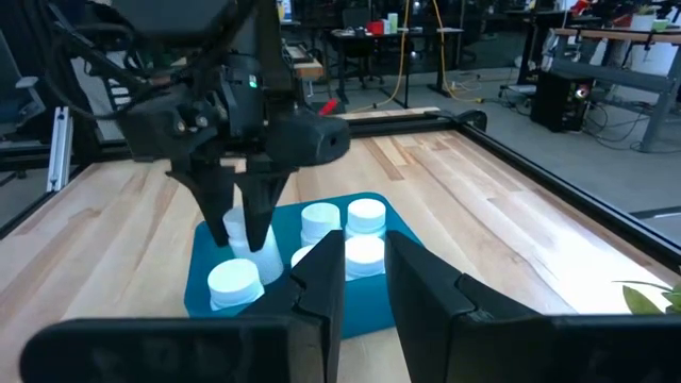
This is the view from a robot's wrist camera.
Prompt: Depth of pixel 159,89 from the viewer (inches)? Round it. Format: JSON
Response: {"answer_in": 7}

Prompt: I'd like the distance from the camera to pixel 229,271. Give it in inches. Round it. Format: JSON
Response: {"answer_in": 10}

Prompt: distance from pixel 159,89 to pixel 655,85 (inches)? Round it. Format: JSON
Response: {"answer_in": 143}

